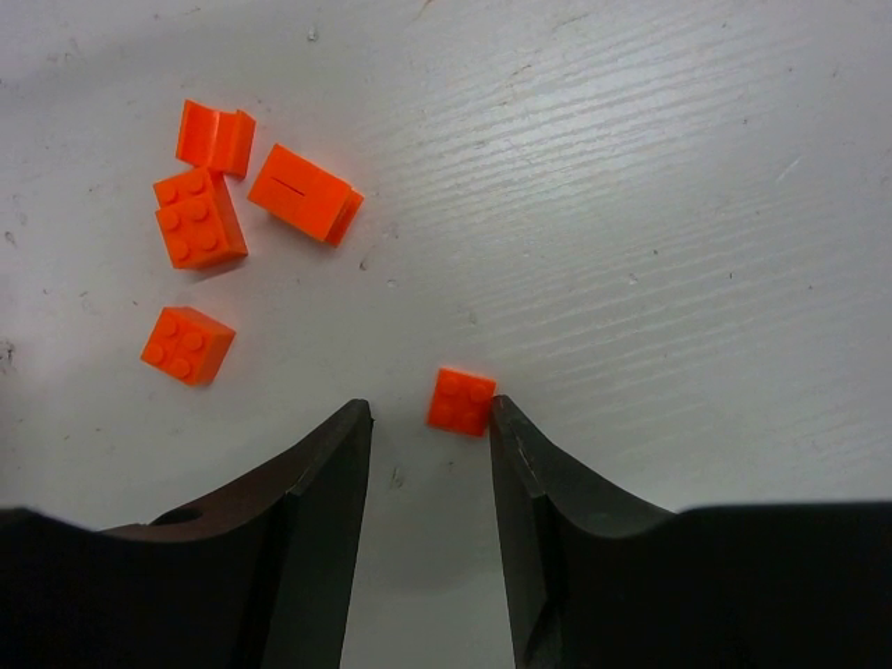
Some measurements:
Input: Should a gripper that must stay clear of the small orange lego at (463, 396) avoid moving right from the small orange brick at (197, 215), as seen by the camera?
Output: Yes
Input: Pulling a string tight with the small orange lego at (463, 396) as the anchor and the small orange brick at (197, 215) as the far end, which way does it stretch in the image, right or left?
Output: Left
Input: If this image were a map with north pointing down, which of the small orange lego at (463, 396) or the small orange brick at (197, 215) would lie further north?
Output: The small orange lego
